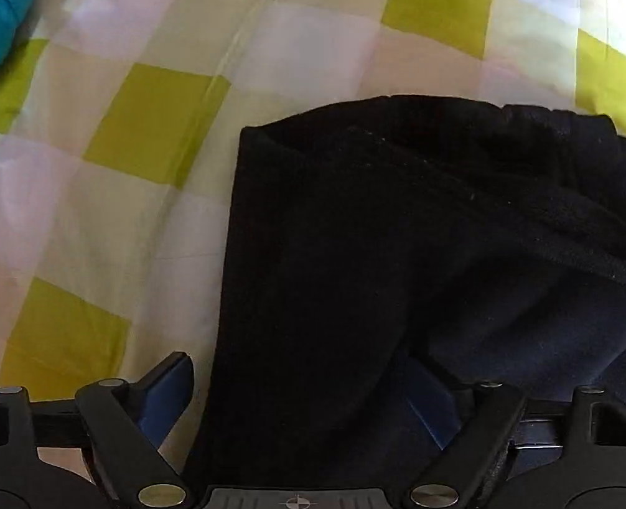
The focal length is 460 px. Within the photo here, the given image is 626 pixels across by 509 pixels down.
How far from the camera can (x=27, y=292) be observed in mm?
170

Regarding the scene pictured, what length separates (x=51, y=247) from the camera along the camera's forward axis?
0.175 metres

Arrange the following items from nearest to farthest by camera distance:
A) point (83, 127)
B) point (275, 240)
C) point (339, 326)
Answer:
point (339, 326)
point (275, 240)
point (83, 127)

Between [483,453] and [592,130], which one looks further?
[592,130]

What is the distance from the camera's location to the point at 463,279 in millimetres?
132

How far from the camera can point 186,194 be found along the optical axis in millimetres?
183

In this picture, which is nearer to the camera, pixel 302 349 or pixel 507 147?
pixel 302 349

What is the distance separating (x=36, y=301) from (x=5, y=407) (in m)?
0.116

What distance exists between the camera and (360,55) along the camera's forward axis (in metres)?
0.202

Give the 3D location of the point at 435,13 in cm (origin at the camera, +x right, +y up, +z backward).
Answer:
(6.4, 12.3, -21.0)

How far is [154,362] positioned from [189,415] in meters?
0.024

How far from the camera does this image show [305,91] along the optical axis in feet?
0.646

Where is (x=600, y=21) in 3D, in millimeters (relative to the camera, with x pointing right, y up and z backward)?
(175, 140, -216)

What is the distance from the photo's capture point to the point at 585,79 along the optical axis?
0.208m

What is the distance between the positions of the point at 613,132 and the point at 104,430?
0.792 feet

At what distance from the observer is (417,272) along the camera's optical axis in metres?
0.135

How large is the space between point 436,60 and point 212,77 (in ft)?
0.347

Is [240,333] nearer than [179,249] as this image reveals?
Yes

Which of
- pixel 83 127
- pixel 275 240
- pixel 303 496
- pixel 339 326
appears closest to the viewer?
pixel 303 496

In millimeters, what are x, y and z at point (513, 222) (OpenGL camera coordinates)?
(60, 9, -130)

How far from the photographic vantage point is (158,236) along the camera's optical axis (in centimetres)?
17.8

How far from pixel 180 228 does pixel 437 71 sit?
5.37 inches

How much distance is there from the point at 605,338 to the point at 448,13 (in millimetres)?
175
